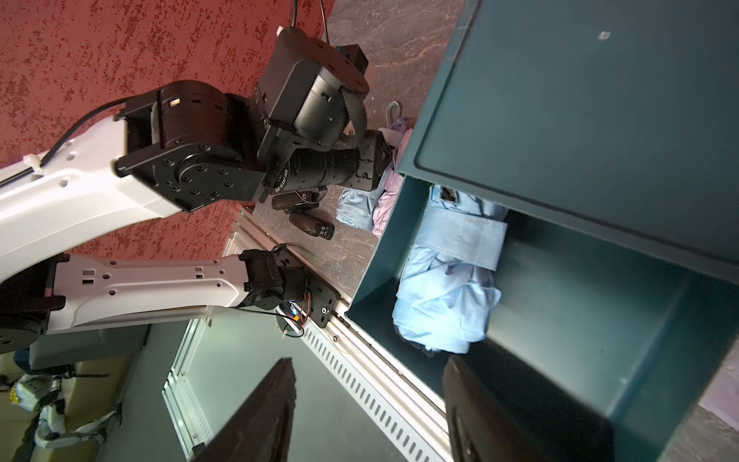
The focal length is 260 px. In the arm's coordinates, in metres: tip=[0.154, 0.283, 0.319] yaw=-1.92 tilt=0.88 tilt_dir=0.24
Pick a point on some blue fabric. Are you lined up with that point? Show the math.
Blue fabric: at (447, 291)
Going straight down, the gripper lands at: (451, 335)
Gap right in the image ≈ 0.000 m
Gap up in the image ≈ 0.029 m
Image right, in the arm's axes = (cos(yaw), sin(yaw)) = (cos(-1.92), sin(-1.92)) = (-0.342, -0.940)
Image up, in the arm's axes = (-sin(yaw), cos(yaw)) = (0.940, -0.342)
Move = gap right * image right + gap up * image up = 0.000 * (-0.342, -0.940) + 0.029 * (0.940, -0.342) = (0.027, -0.010) m
New position = tip + move = (0.154, 0.283) + (0.027, -0.010) = (0.181, 0.273) m
Distance to move = sqrt(0.027^2 + (-0.010)^2) = 0.029 m
Lined up (within 0.02 m)? 0.029 >= 0.02, so no
